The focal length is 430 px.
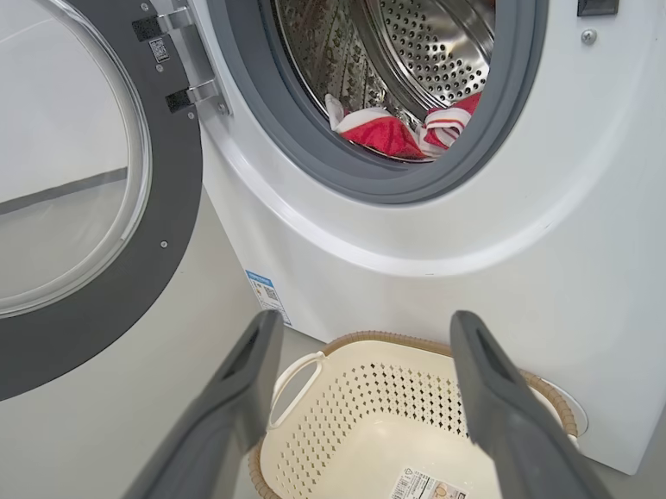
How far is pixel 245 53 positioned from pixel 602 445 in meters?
0.554

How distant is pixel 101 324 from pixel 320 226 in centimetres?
26.6

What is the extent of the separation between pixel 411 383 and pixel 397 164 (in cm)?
26.7

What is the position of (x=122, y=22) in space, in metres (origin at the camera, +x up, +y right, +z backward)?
(0.222, -0.206, -0.418)

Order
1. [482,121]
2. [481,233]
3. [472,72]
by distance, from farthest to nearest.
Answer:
1. [472,72]
2. [481,233]
3. [482,121]

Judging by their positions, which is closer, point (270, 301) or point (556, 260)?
point (556, 260)

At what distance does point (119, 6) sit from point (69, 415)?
65.1cm

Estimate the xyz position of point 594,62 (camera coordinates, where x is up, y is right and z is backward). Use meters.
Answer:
(0.114, 0.159, -0.248)

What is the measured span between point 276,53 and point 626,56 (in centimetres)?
36.3

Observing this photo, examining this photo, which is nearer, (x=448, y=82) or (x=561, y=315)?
(x=561, y=315)

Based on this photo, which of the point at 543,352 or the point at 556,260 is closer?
the point at 556,260

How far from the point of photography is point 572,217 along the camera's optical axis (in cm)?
29.7

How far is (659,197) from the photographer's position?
253 mm

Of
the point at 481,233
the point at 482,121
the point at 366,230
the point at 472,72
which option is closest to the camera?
the point at 482,121

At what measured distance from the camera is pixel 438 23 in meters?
0.614

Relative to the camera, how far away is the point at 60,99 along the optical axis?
0.415 m

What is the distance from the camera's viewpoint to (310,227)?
1.751 feet

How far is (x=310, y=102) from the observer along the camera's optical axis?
514 millimetres

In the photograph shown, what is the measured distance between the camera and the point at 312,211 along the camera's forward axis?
52.2 centimetres

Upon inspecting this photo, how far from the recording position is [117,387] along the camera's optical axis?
75.5 cm

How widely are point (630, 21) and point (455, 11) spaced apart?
436 mm

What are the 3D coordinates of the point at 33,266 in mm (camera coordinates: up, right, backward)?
(-17, -300, -430)

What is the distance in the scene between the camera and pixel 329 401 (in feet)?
1.670
